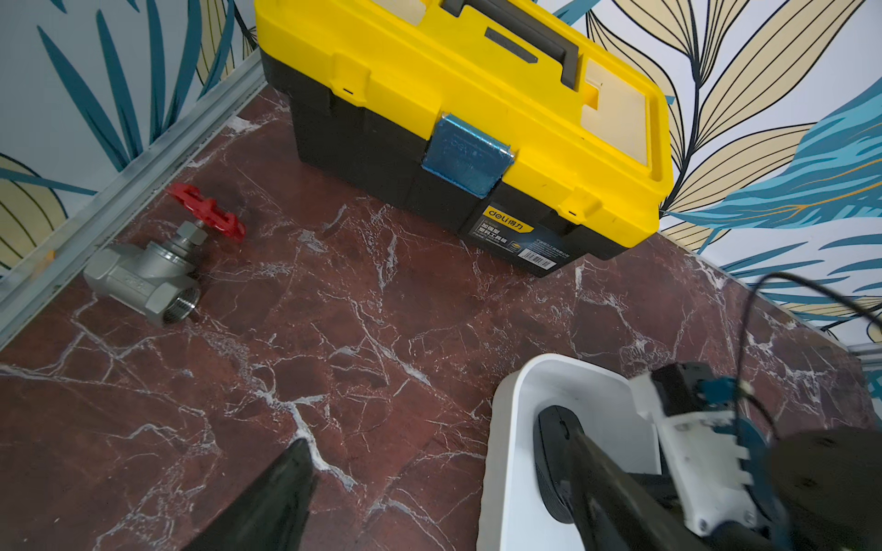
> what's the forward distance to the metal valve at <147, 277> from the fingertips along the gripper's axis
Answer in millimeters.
149 mm
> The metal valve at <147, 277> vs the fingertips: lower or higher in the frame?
higher
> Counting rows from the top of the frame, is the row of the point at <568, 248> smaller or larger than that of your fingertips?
smaller
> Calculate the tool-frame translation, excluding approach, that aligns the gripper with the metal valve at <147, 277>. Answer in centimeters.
22.5 cm left, 2.0 cm down
